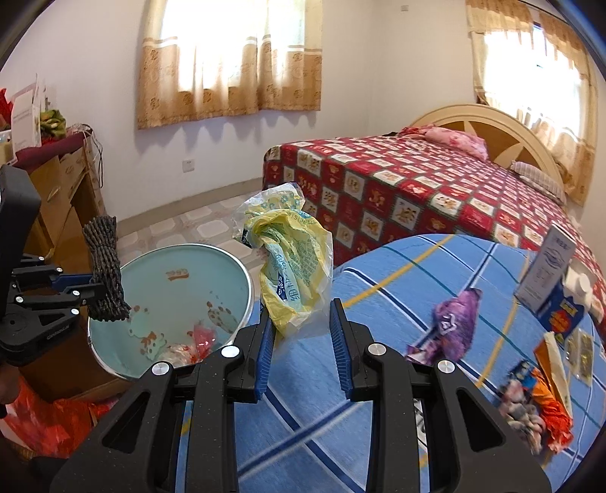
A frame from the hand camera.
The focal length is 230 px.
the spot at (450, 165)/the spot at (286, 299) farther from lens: The spot at (450, 165).
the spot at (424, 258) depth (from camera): 293 millimetres.
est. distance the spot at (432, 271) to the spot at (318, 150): 702 millimetres.
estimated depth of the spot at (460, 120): 1683 millimetres.
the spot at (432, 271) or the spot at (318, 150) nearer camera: The spot at (432, 271).
